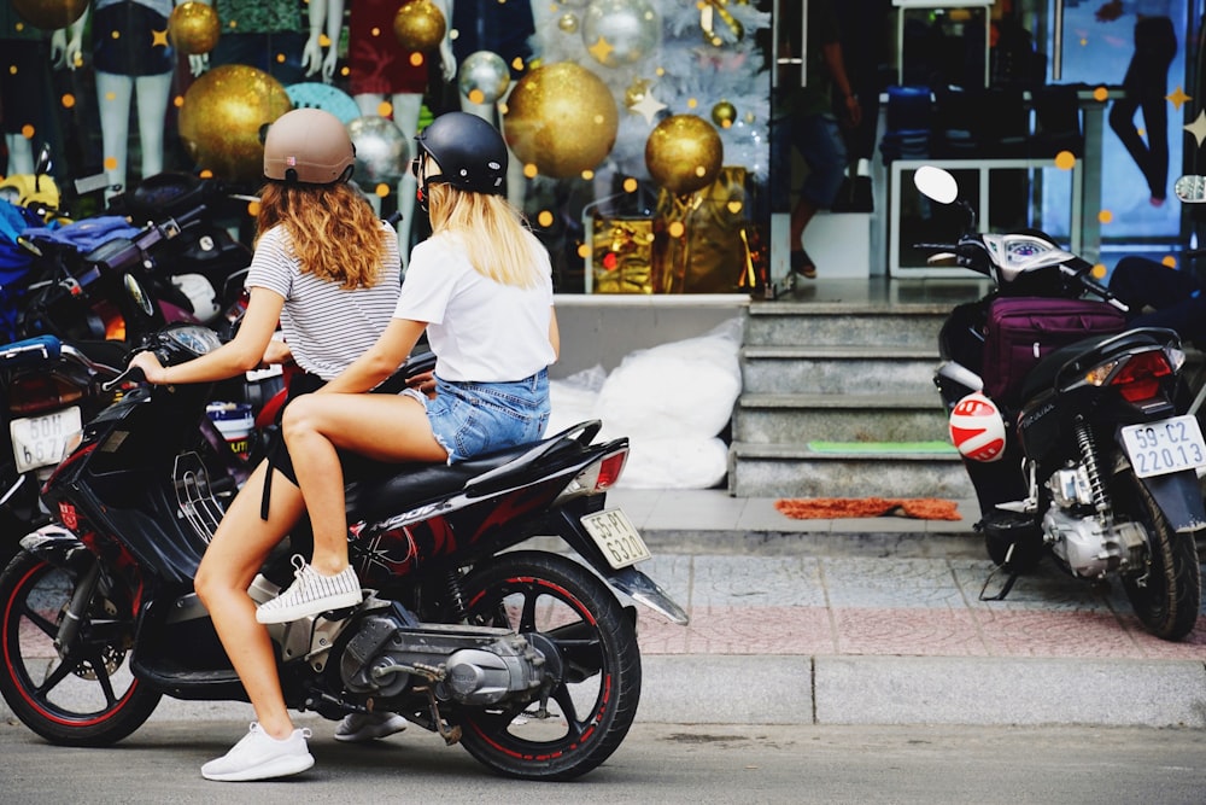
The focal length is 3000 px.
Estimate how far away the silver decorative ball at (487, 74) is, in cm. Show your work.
Edges: (483, 50), (483, 105)
Real size ≈ 30.4 cm
Size in the image = 105 - 50 = 55 px
Distance = focal length × real size / size in the image = 3000 × 30.4 / 55 = 1658.2 cm
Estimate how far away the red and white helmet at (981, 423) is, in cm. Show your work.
Edges: (977, 392), (977, 461)
Real size ≈ 26.3 cm
Size in the image = 461 - 392 = 69 px
Distance = focal length × real size / size in the image = 3000 × 26.3 / 69 = 1143.5 cm
